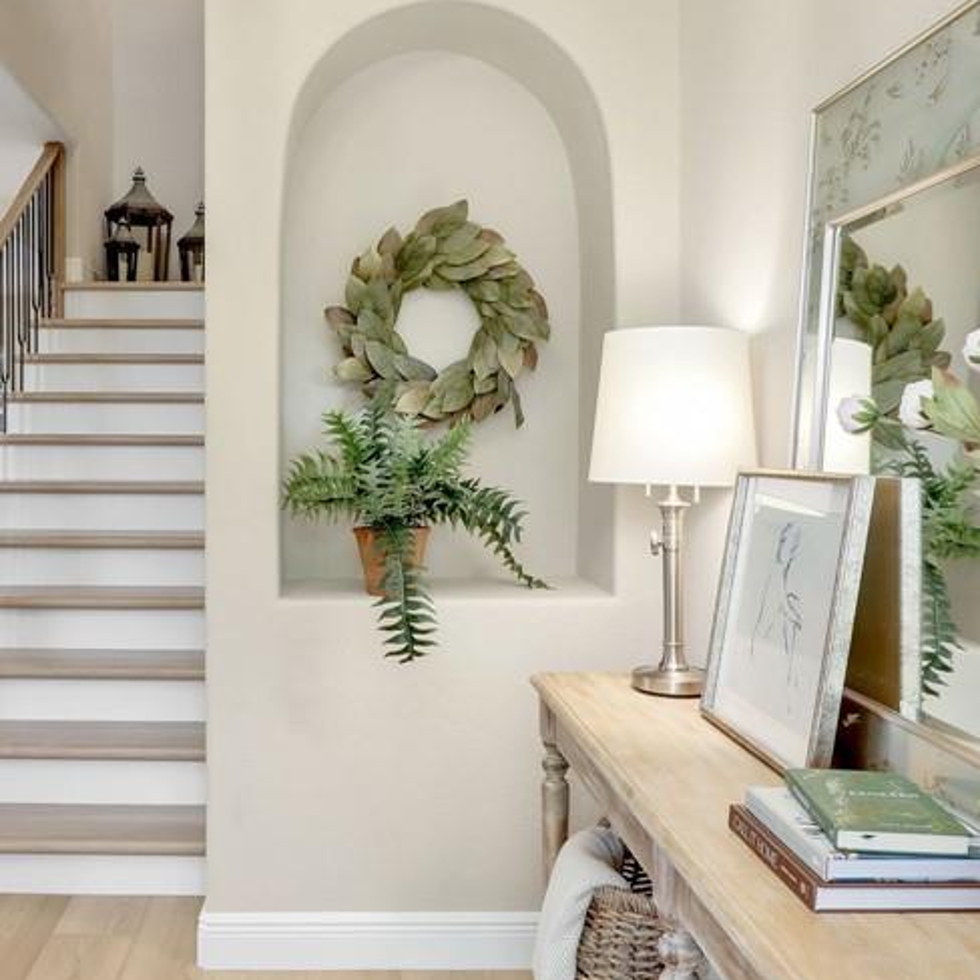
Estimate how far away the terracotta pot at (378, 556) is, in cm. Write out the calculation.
Endpoints: (351, 535), (431, 535)
Actual span ≈ 19.0 cm
Span in pixels = 431 - 351 = 80 px
Focal length ≈ 1150 px
Distance from the camera = focal length * actual span / span in pixels = 1150 * 19.0 / 80 = 273.1 cm
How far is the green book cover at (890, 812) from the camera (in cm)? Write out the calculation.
Endpoints: (785, 777), (969, 851)
Actual span ≈ 21.4 cm
Span in pixels = sqrt((969 - 785)^2 + (851 - 777)^2) = 198 px
Distance from the camera = focal length * actual span / span in pixels = 1150 * 21.4 / 198 = 124.3 cm
